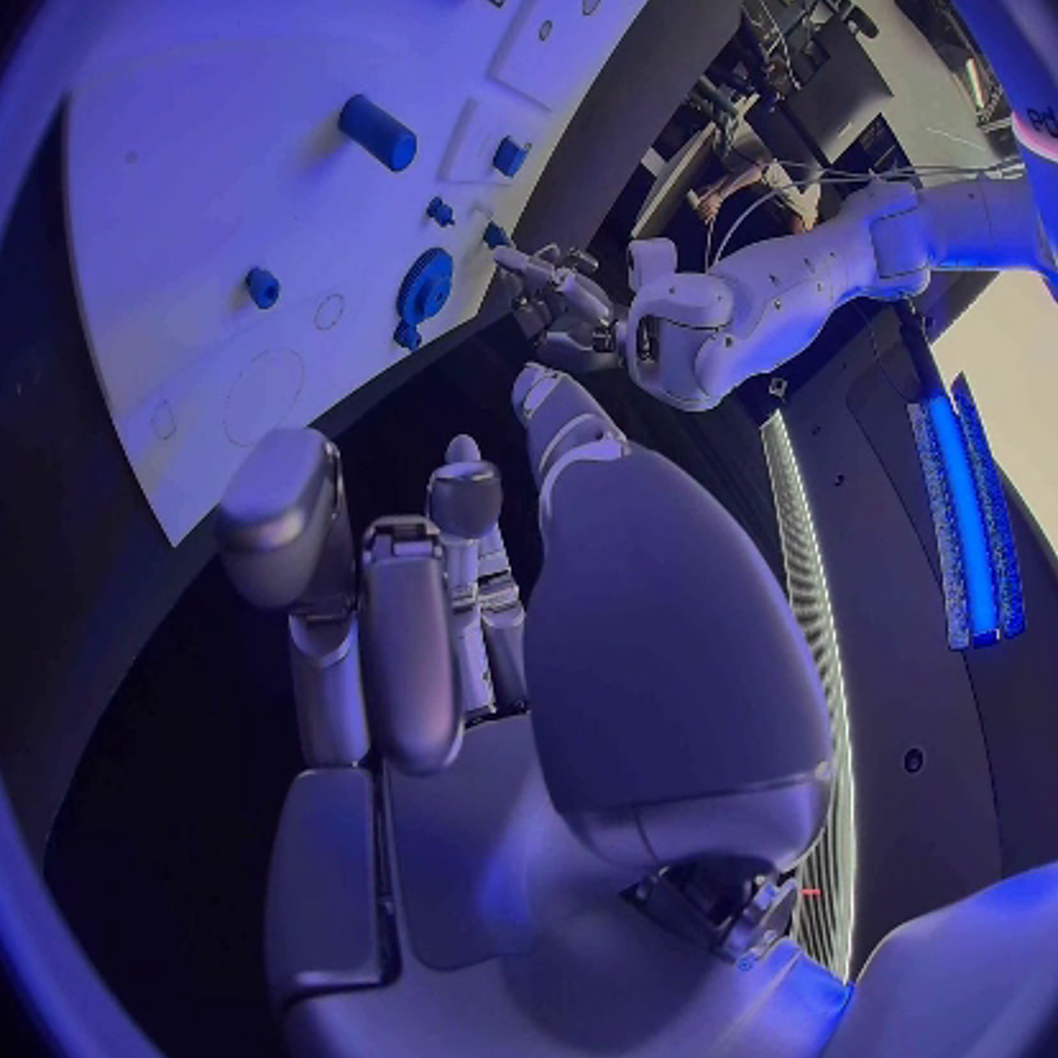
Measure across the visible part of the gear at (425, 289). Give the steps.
Actual span ≈ 7.5 cm
Opposite edges: (399, 342), (444, 251)
Span in pixels = √((444 − 399)² + (342 − 251)²) = 102 px
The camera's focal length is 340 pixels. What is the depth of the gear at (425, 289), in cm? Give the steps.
Depth = focal length × actual span / span in pixels = 340 × 7.5 / 102 = 25.0 cm
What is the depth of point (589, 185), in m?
0.457
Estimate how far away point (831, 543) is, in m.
1.781
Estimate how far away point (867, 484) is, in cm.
168.6
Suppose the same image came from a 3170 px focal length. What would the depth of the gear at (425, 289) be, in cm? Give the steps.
Depth = focal length × actual span / span in pixels = 3170 × 7.5 / 102 = 233.1 cm
